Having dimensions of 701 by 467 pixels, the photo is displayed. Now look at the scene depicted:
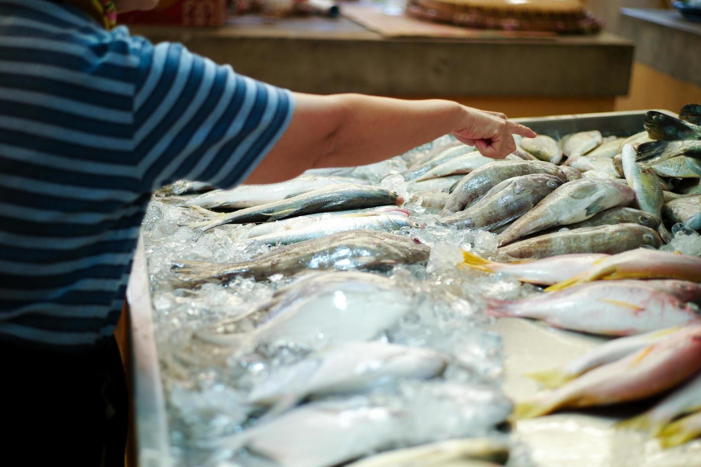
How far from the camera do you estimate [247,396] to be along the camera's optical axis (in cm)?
136

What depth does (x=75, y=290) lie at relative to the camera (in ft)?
4.78

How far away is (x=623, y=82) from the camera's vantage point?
5662 mm

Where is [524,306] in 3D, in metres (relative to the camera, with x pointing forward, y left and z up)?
(1.75, -0.46, -0.19)

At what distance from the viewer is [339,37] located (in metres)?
5.23

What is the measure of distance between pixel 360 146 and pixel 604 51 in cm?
453

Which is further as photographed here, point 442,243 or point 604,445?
point 442,243

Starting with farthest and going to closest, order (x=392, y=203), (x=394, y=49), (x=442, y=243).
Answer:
1. (x=394, y=49)
2. (x=392, y=203)
3. (x=442, y=243)

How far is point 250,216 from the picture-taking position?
7.85 feet

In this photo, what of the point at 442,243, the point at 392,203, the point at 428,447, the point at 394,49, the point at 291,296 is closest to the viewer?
the point at 428,447

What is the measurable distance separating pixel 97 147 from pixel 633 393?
1212mm

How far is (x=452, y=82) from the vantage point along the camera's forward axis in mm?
5414

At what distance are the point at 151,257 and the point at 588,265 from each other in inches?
50.6

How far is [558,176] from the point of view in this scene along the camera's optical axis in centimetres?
251

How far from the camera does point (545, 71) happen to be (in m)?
5.49

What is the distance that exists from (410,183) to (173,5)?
10.4 ft

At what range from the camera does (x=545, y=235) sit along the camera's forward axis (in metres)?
2.14

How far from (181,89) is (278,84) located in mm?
4025

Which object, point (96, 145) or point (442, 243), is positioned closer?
point (96, 145)

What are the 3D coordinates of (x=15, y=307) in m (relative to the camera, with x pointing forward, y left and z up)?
(1.43, 0.72, -0.16)

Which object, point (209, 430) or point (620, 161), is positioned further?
point (620, 161)

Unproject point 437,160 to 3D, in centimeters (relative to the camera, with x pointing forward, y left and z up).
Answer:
(296, -39, 32)

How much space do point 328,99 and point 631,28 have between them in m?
6.08
